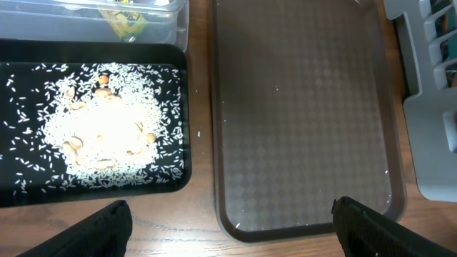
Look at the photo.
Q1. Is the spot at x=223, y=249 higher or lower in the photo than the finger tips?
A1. lower

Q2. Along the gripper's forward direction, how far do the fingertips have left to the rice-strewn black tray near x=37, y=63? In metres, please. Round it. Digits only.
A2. 0.23

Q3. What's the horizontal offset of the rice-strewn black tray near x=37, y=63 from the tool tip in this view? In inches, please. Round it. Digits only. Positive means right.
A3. -10

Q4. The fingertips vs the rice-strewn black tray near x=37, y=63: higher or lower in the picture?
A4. lower

